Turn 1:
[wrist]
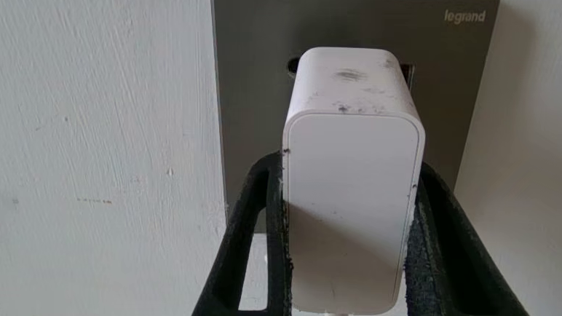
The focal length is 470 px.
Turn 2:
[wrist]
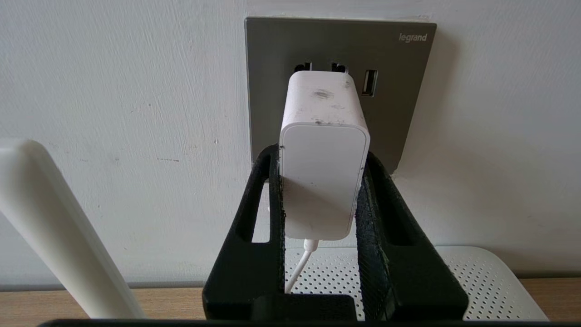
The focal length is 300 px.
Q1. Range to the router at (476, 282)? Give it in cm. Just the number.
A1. 20.0

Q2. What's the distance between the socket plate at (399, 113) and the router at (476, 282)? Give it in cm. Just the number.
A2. 13.5

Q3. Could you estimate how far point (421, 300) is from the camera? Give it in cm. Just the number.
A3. 6.5

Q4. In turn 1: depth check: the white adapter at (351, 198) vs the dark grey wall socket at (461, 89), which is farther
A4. dark grey wall socket

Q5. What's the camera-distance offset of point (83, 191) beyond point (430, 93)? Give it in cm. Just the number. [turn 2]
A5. 3.3

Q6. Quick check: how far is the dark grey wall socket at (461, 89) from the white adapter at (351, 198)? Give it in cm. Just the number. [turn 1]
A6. 7.8

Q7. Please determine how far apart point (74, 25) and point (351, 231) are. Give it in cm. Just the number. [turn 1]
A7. 11.1

